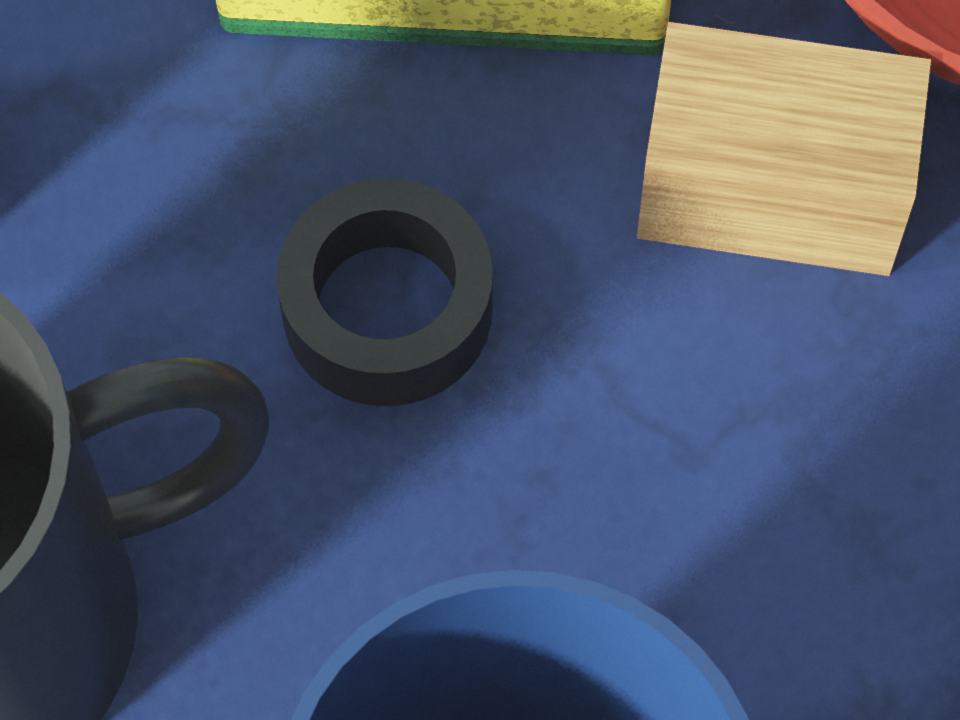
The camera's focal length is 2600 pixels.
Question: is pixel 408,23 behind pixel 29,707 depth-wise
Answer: yes

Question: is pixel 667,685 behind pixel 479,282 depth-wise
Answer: no

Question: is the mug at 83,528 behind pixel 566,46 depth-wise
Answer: no

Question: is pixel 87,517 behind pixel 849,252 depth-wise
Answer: no

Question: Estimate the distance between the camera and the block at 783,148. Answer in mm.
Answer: approx. 571 mm

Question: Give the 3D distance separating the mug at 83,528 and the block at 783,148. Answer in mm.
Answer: approx. 178 mm

